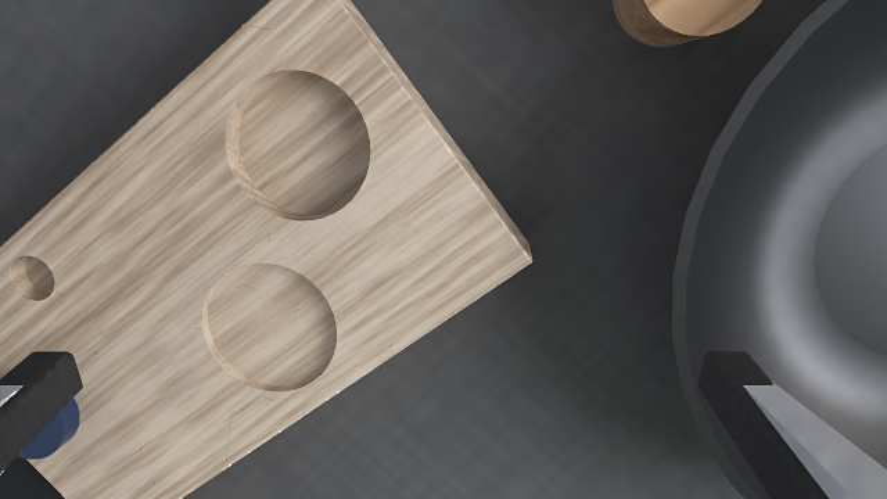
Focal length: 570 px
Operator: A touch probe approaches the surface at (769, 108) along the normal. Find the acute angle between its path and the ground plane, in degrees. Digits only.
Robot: 39
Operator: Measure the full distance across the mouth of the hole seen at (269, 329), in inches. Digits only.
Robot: 1.6
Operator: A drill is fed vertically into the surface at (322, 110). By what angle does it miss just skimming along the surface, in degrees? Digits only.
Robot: 90
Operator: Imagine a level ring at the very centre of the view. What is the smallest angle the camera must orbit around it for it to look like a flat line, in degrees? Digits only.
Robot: 74
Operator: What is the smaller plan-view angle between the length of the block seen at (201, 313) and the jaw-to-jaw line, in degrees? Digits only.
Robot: 37
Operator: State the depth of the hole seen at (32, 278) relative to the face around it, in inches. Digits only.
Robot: 0.2
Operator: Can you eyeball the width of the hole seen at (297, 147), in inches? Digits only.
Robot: 1.5
